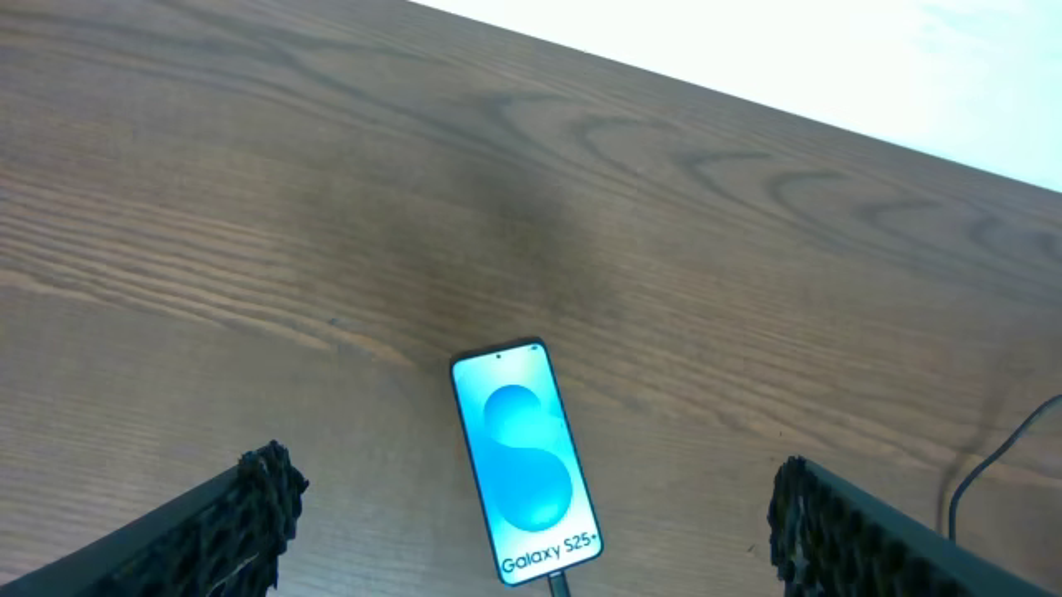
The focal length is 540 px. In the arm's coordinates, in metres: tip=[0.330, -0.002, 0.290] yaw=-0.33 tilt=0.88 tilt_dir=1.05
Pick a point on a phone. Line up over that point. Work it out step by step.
Phone: at (540, 516)
Going straight down, the gripper lands at: (434, 516)
Offset right in the image ≈ 0.072 m
Offset up in the image ≈ 0.000 m
Image right, in the arm's axes = (cos(yaw), sin(yaw)) = (cos(-0.33), sin(-0.33)) = (0.946, -0.324)
Image up, in the arm's axes = (-sin(yaw), cos(yaw)) = (0.324, 0.946)
Move = offset right × image right + offset up × image up = 0.072 × (0.946, -0.324) + 0.000 × (0.324, 0.946) = (0.068, -0.023) m
Target = tip + move = (0.330, -0.002) + (0.068, -0.023) = (0.398, -0.025) m
Length of the move = √(0.068² + (-0.023)²) = 0.072 m
Lined up before the move (within 0.02 m)? 0.072 ≥ 0.02, so no
